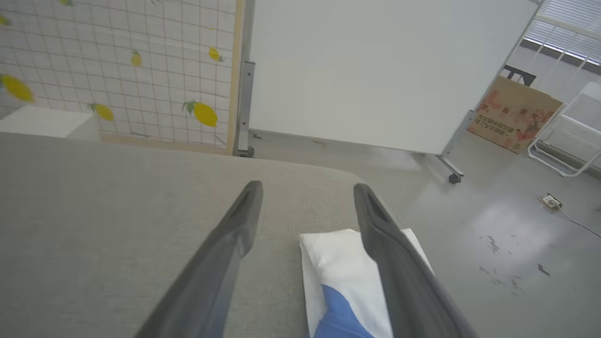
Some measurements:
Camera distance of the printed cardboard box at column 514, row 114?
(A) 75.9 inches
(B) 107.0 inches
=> A
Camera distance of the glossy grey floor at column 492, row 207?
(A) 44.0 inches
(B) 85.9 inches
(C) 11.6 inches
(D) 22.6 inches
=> A
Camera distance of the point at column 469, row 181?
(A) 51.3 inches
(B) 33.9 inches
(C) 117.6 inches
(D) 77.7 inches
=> A
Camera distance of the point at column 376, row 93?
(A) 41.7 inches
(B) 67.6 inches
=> A
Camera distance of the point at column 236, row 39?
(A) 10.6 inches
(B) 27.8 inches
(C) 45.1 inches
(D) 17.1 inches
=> B
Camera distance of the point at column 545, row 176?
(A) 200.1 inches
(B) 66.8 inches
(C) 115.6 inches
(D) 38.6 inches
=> B
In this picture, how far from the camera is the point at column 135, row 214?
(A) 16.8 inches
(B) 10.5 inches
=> B
